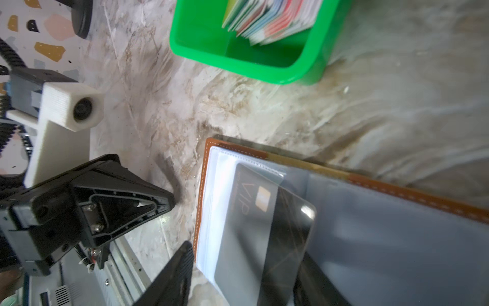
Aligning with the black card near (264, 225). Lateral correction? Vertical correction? Right: 12 mm, up: 15 mm.
